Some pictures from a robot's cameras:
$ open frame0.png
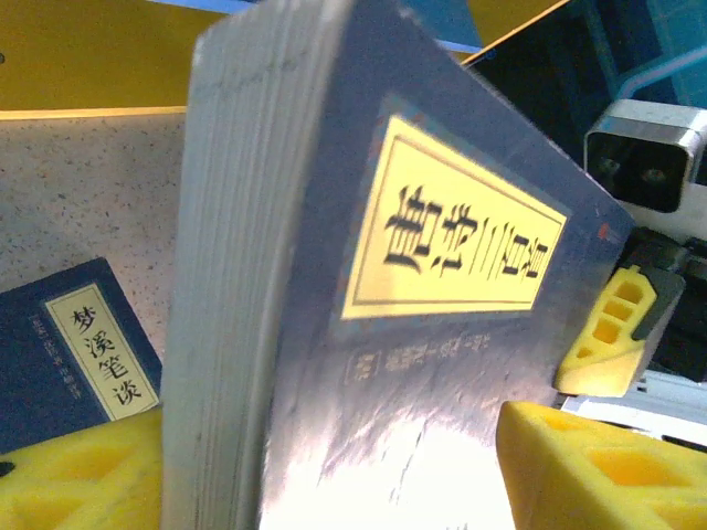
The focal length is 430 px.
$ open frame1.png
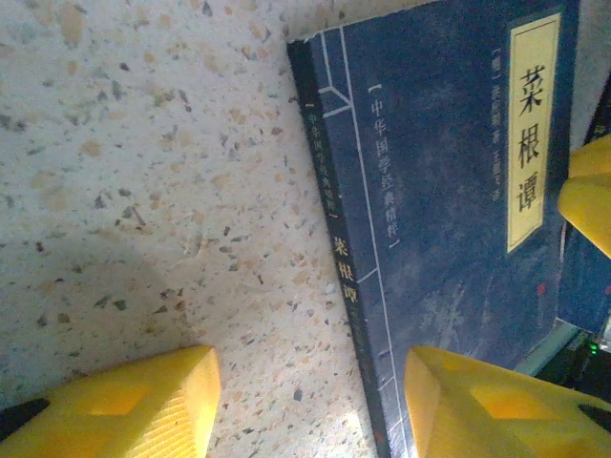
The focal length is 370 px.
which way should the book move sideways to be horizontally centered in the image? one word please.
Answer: Left.
